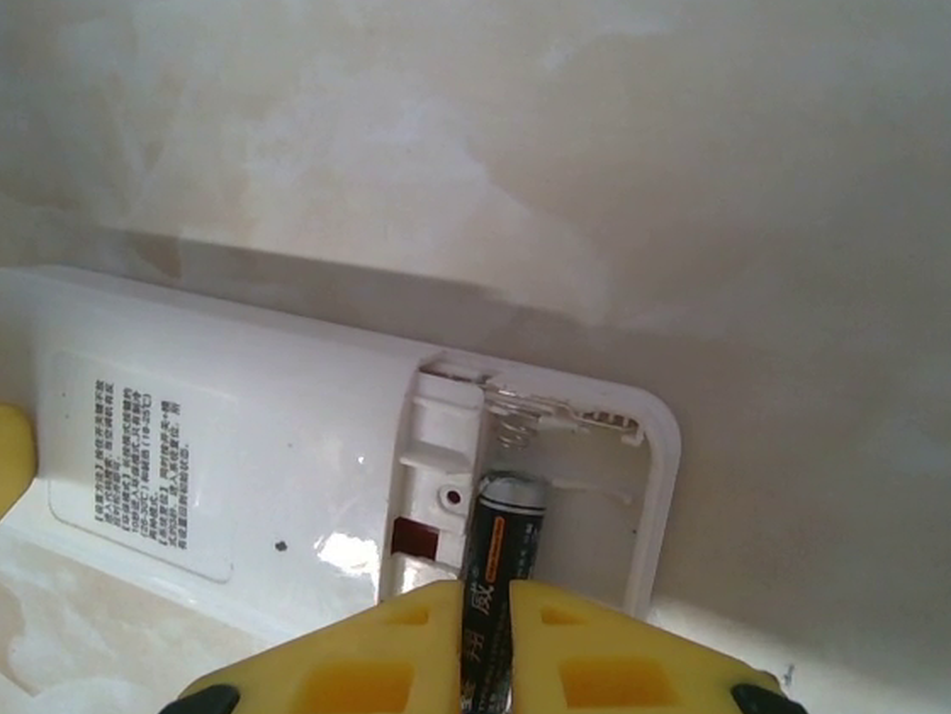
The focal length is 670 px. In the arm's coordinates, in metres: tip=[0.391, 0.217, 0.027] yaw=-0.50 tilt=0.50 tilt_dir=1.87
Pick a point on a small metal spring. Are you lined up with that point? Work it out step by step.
Small metal spring: at (513, 415)
Where the gripper would land: (519, 574)
Gap right in the image ≈ 0.002 m
Gap up in the image ≈ 0.027 m
Image right, in the arm's axes = (cos(yaw), sin(yaw)) = (cos(-0.50), sin(-0.50)) = (0.878, -0.479)
Image up, in the arm's axes = (-sin(yaw), cos(yaw)) = (0.479, 0.878)
Move = gap right × image right + gap up × image up = 0.002 × (0.878, -0.479) + 0.027 × (0.479, 0.878) = (0.015, 0.023) m
New position = tip + move = (0.391, 0.217) + (0.015, 0.023) = (0.406, 0.240) m
Length of the move = √(0.015² + 0.023²) = 0.027 m
Lined up (within 0.02 m)? 0.027 ≥ 0.02, so no
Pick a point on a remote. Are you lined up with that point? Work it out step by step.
Remote: at (245, 424)
Where the gripper would land: (519, 574)
Gap right in the image ≈ -0.038 m
Gap up in the image ≈ 0.025 m
Image right, in the arm's axes = (cos(yaw), sin(yaw)) = (cos(-0.50), sin(-0.50)) = (0.878, -0.479)
Image up, in the arm's axes = (-sin(yaw), cos(yaw)) = (0.479, 0.878)
Move = gap right × image right + gap up × image up = -0.038 × (0.878, -0.479) + 0.025 × (0.479, 0.878) = (-0.021, 0.040) m
New position = tip + move = (0.391, 0.217) + (-0.021, 0.040) = (0.370, 0.257) m
Length of the move = √((-0.021)² + 0.040²) = 0.045 m
Lined up (within 0.02 m)? 0.045 ≥ 0.02, so no
